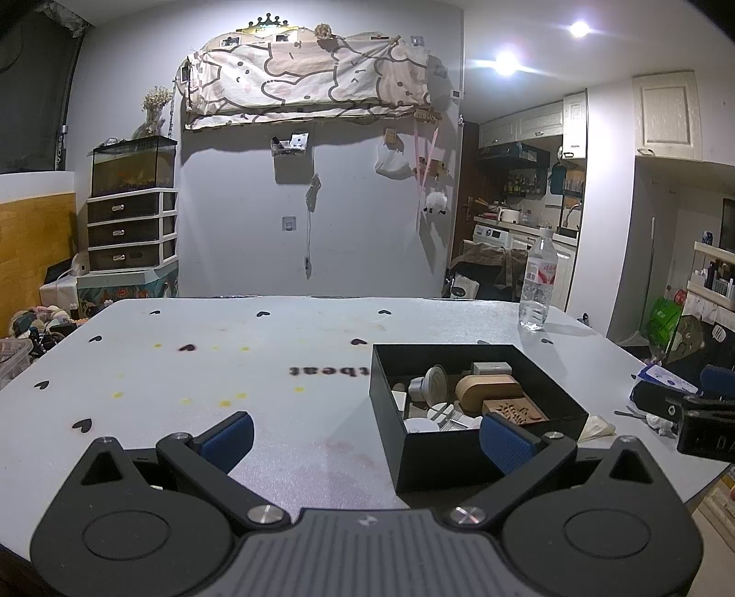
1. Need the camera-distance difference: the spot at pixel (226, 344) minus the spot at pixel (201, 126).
-18.7 inches
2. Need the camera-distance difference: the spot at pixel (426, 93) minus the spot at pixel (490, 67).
-21.6 inches
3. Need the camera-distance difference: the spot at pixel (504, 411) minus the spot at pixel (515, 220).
-92.2 inches
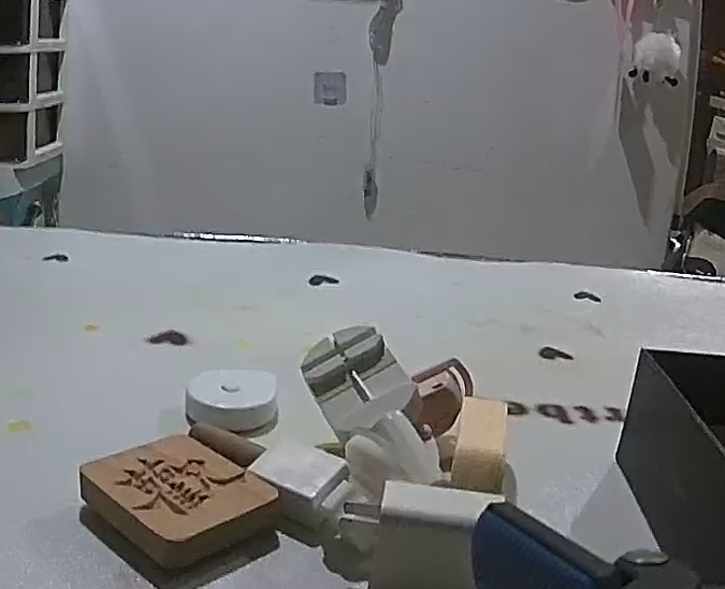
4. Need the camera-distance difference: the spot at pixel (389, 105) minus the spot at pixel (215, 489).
39.9 inches
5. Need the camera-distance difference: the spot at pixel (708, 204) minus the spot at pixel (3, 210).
11.5 inches
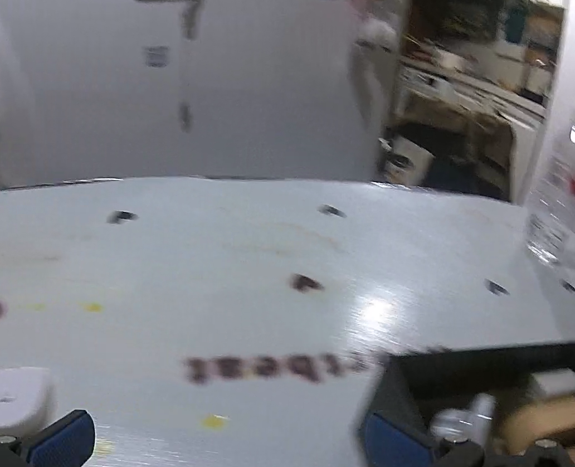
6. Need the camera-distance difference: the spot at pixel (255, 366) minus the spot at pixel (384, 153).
-38.0 inches
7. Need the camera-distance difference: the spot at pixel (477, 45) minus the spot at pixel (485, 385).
98.5 inches
